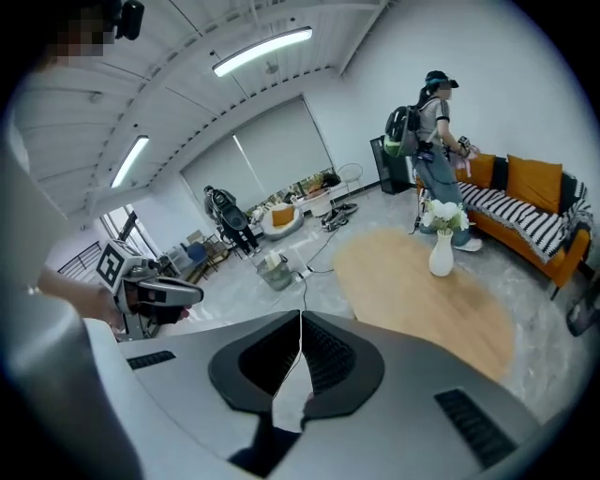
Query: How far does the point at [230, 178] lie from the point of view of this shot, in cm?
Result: It's about 300.7 cm away.
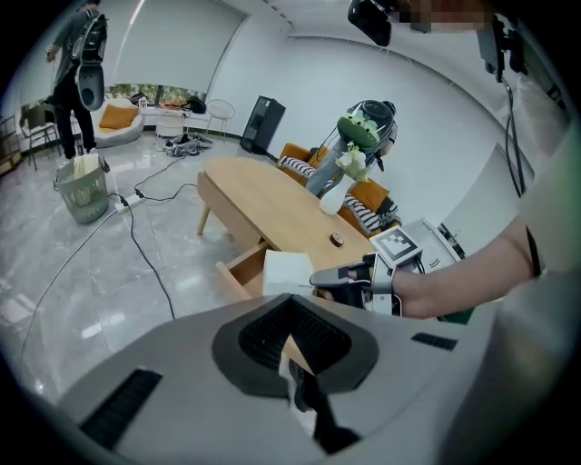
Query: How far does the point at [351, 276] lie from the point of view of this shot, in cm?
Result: It's about 20.5 cm away.
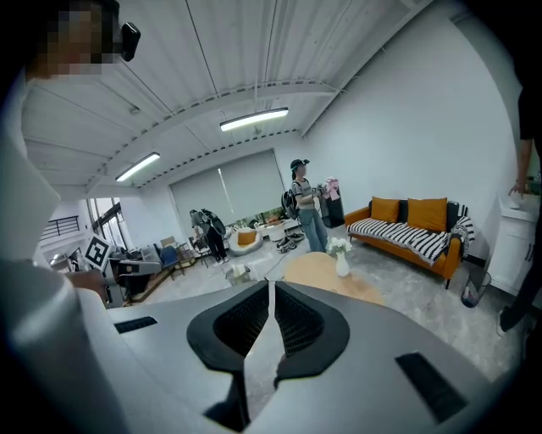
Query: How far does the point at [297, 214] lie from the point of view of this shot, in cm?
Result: It's about 178.5 cm away.
